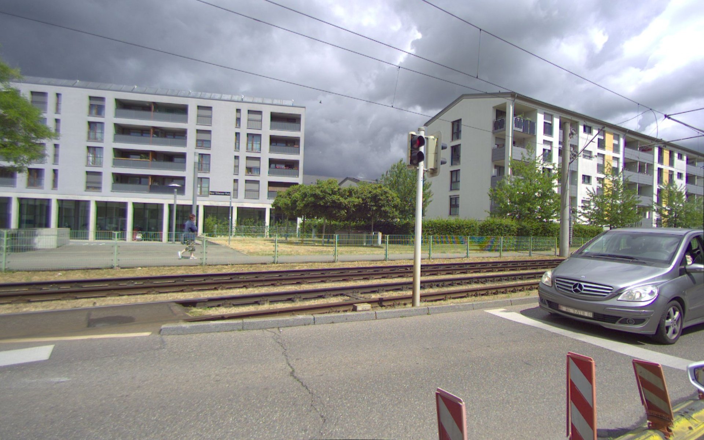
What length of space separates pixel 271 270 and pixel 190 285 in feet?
9.74

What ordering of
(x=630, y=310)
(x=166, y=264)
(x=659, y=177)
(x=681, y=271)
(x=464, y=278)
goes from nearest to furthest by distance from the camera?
(x=630, y=310) → (x=681, y=271) → (x=464, y=278) → (x=166, y=264) → (x=659, y=177)

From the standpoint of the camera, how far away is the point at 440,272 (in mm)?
12917

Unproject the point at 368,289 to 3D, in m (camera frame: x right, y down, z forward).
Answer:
(0.34, 1.55, 8.80)

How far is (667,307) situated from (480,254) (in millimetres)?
14100

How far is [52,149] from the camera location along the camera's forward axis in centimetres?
4116

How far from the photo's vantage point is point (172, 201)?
39.9 meters

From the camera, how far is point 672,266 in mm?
5320

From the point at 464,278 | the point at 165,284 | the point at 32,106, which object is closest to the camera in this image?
the point at 165,284

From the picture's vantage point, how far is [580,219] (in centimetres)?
3757

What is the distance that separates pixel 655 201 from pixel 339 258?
2152 inches

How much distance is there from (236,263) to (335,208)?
10011 mm

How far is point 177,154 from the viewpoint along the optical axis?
150 ft

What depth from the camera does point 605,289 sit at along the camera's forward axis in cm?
518

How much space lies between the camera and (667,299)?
4942mm

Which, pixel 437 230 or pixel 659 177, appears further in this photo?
pixel 659 177

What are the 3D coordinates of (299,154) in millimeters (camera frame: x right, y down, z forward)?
(-7030, -8303, 45605)

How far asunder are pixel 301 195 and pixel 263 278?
13.6 m

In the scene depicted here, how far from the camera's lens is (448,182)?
137 feet

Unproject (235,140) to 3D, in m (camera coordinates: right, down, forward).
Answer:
(-14.71, -9.70, 44.52)

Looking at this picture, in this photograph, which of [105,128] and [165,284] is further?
[105,128]

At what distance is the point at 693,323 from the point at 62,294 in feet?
38.5
